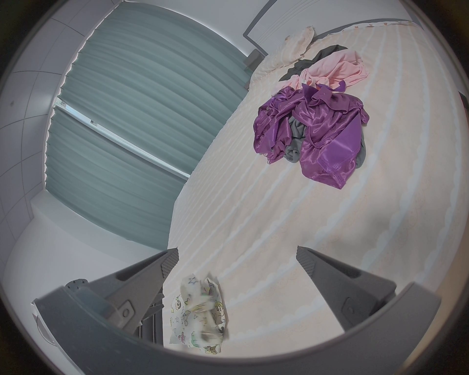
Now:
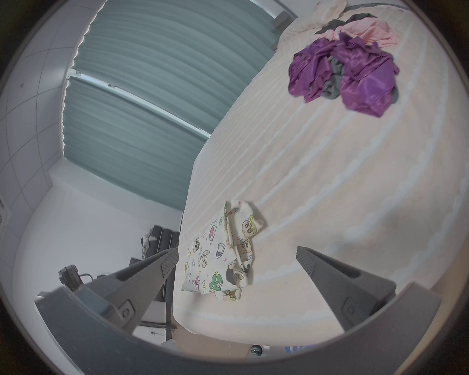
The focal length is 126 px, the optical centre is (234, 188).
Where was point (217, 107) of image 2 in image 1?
[195, 147]
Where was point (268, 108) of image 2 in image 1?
[237, 162]
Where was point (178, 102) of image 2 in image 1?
[157, 144]
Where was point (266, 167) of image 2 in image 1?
[234, 233]
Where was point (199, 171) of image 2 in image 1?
[178, 216]
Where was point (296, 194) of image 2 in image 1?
[259, 268]
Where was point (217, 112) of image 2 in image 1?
[195, 152]
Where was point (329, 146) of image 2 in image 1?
[288, 222]
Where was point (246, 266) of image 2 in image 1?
[220, 328]
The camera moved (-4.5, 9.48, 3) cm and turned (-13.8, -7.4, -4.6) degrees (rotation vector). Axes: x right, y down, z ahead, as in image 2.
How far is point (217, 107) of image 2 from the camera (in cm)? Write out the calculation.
Match in image 1: (195, 147)
Lens distortion: too large to triangulate
Depth by eye: about 139.5 cm
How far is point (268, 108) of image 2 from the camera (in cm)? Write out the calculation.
Match in image 1: (237, 162)
Lens distortion: too large to triangulate
Depth by eye: about 44.6 cm
